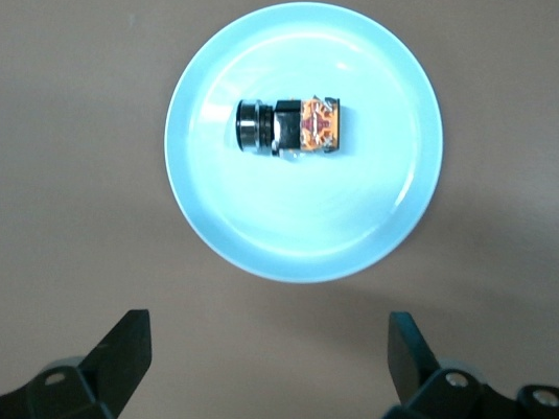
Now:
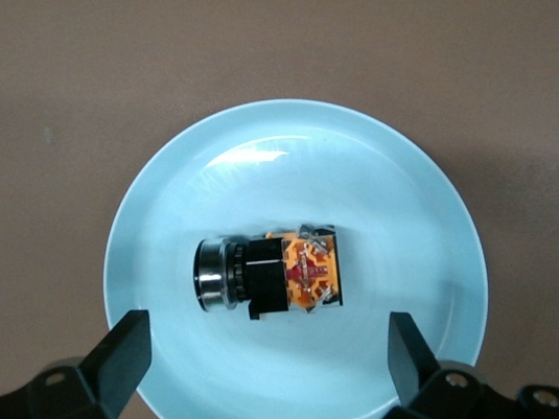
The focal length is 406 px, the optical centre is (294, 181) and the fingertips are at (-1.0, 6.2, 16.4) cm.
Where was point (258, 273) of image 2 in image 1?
[282, 121]
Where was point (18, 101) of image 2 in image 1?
out of view
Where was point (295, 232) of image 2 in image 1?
[309, 98]
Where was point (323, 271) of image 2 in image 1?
[328, 124]
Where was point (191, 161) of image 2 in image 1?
[236, 46]
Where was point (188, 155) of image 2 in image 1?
[234, 41]
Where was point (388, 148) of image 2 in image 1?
[381, 46]
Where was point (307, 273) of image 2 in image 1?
[316, 125]
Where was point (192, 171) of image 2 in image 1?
[235, 54]
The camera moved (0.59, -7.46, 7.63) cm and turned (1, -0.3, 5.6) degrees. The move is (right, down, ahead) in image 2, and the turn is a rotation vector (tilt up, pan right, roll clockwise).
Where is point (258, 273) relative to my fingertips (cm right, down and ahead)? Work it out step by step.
Match in image 1: (282, 121)
Lens distortion: small
Without the rotation = (282, 121) rotated by (-1, 0.3, -5.6) degrees = (279, 130)
Disparity in y = 130 − 273 = -143 px
Pixels from centre = 130 − 181 = -51 px
Depth = (focal length × move down − pixels from centre × move ahead) / disparity = (406 × (-7.46) − (-51) × 7.63) / (-143) = (-3028.76 − (-389.13)) / (-143) = -2639.63 / (-143) = 18.5 cm
Right of the camera = (x − centre x) × depth / focal length = (258 − 294) × 18.5 / 406 = -1.6 cm
Down from the camera = (y − centre y) × depth / focal length = (273 − 181) × 18.5 / 406 = 4.2 cm
From the fingertips = (right, down, depth) − fingertips = (-1.6, 4.2, 18.5) − (-1.0, 6.2, 16.4) = (-0.6, -2.0, 2.1) cm
Between the fingers? no
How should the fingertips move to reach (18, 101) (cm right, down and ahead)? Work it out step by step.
Match in image 1: out of view, so can't triangulate
Estimated depth ≈ 22.4 cm
Right of the camera ≈ -15.4 cm
Down from the camera ≈ -4.4 cm
From the fingertips = (right, down, depth) − fingertips = (-15.4, -4.4, 22.4) − (-1.0, 6.2, 16.4) = (-14.4, -10.6, 6.0) cm
Between the fingers? no
